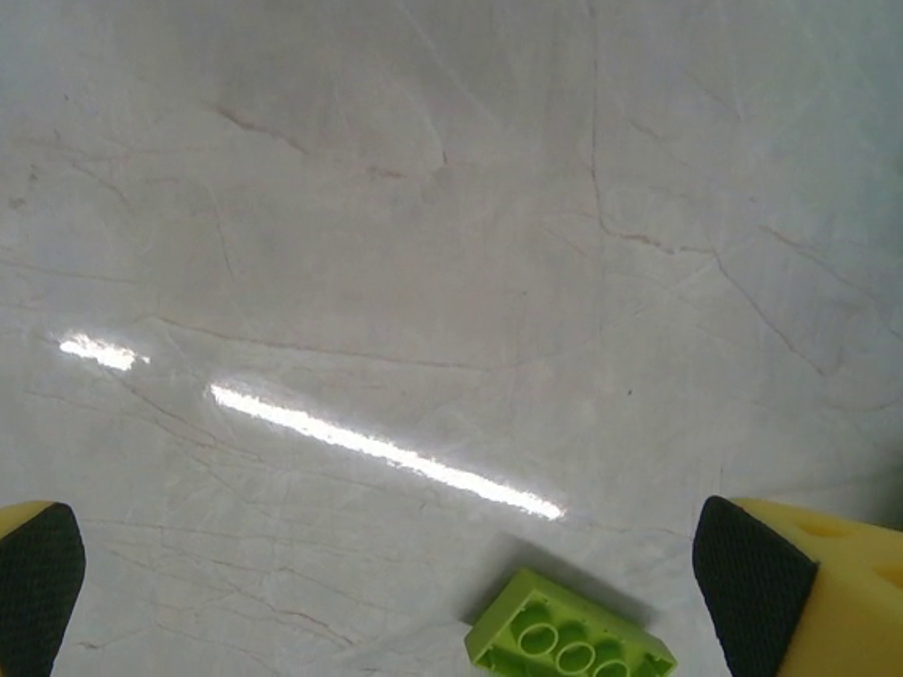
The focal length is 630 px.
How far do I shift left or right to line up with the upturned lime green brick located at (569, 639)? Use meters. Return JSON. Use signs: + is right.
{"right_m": 0.057}

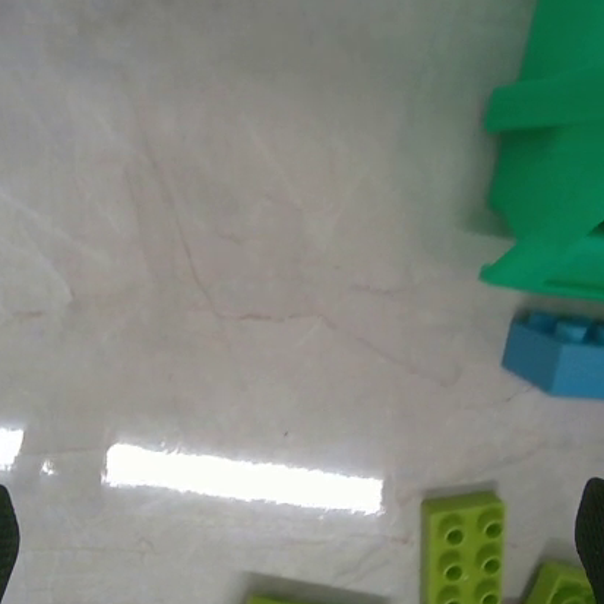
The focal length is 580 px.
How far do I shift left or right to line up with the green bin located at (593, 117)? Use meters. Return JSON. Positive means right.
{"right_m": 0.077}

